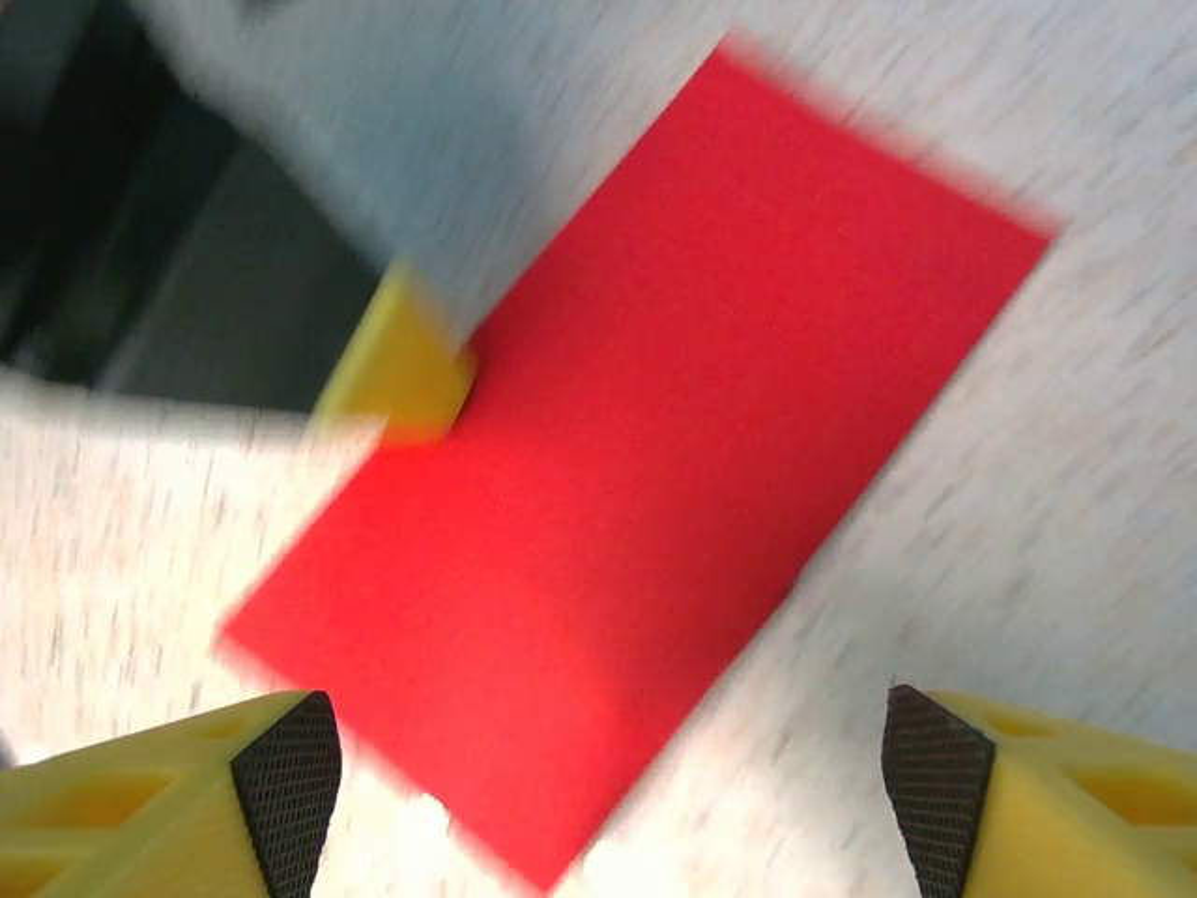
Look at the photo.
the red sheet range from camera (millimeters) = 178
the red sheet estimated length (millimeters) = 195
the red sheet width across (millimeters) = 100
